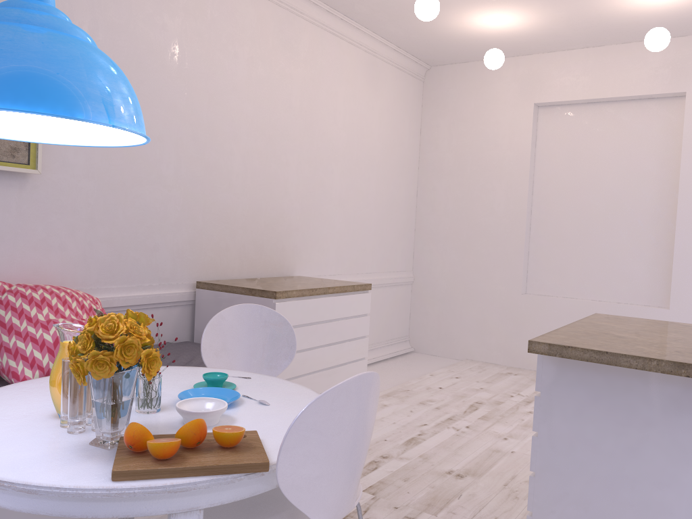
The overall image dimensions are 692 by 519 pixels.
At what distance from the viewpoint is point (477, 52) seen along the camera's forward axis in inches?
220

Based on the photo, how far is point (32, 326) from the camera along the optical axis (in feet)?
8.38

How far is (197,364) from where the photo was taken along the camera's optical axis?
3.06m

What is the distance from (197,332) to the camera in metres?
3.74

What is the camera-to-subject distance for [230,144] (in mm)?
3969

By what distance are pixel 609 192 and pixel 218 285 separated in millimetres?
3620

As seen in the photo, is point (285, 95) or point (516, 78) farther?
point (516, 78)

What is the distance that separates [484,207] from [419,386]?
1.98m

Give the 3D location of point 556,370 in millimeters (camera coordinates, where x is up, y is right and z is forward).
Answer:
(-415, 787, 2240)

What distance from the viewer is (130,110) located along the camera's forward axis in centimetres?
145

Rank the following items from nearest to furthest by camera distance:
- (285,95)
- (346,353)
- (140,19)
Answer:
(140,19) → (346,353) → (285,95)

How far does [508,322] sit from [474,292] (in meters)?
0.43

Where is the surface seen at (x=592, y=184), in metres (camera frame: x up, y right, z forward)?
(0.67, 2.23, 5.40)

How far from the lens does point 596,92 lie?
5250 millimetres

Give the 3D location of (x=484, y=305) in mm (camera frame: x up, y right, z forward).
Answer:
(-444, 1345, 5834)

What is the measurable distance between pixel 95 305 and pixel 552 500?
2214mm

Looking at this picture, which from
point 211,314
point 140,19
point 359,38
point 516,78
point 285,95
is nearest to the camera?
point 140,19

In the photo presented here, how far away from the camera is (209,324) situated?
2.66 m

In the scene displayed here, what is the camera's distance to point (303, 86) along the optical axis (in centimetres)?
456

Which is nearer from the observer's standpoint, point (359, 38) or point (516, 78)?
point (359, 38)

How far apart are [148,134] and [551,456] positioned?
2.66 metres

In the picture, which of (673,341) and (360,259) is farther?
(360,259)

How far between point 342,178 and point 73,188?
244cm
